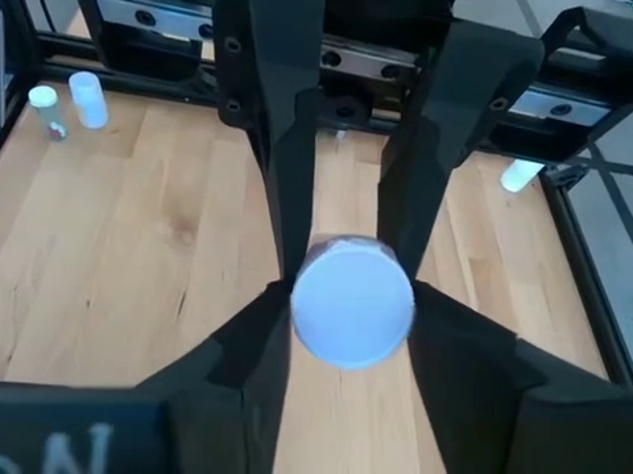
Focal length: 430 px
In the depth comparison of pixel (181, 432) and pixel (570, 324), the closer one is pixel (181, 432).
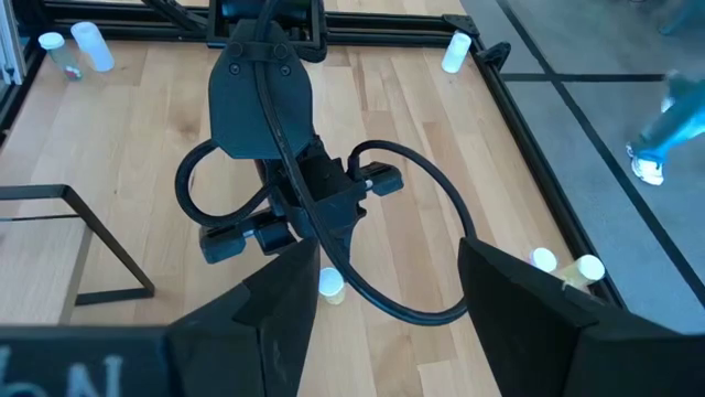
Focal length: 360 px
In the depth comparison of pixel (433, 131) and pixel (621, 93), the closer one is pixel (433, 131).
